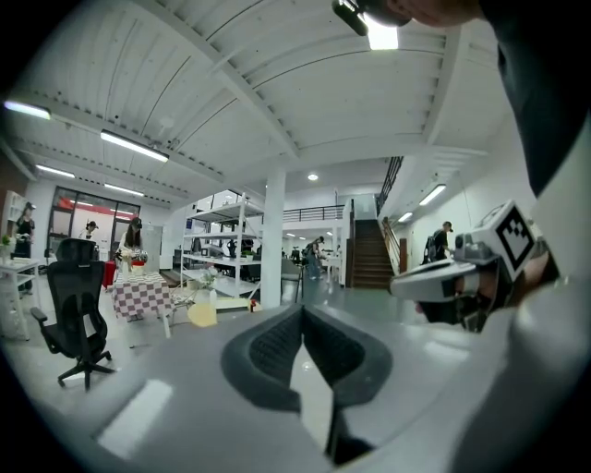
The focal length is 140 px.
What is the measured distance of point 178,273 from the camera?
3915 mm

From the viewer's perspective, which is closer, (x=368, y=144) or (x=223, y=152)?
(x=368, y=144)

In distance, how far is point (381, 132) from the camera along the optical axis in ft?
5.090

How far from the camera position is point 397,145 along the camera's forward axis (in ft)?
5.006

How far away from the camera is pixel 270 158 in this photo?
236.3 centimetres

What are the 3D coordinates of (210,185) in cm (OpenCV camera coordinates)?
(-228.0, -130.9, 316.9)

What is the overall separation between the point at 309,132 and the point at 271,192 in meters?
1.105

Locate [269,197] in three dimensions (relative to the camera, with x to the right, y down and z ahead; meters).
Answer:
(-0.468, -0.629, 2.225)

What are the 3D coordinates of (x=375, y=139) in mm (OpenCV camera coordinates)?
(1142, -1416, 1646)

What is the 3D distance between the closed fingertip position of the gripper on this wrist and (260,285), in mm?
2193

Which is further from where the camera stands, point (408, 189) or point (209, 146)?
point (408, 189)

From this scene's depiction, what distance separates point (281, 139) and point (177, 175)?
2.953 m

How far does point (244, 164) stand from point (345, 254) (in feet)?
10.356

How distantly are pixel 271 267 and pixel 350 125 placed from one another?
2.347 metres

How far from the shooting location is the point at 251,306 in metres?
0.999

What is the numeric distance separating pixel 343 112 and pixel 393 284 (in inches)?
79.89

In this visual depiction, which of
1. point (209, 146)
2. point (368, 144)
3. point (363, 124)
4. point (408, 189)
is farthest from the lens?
point (408, 189)

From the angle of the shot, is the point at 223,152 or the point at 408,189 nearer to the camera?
the point at 223,152

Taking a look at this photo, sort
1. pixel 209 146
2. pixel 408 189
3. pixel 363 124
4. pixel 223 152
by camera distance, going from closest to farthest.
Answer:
pixel 363 124
pixel 209 146
pixel 223 152
pixel 408 189

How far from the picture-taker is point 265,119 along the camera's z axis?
4.273ft

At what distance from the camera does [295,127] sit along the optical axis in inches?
64.56

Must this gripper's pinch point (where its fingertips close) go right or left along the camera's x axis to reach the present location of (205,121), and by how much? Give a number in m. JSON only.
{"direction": "left", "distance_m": 1.275}

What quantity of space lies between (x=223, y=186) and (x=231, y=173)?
39.8cm

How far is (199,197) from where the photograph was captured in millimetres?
3510

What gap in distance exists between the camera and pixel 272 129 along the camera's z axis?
146.8cm

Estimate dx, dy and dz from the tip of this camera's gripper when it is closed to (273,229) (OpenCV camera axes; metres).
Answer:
(-0.376, -0.143, 2.024)

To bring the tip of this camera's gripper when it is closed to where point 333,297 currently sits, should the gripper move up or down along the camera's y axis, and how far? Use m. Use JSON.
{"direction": "down", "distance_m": 1.229}
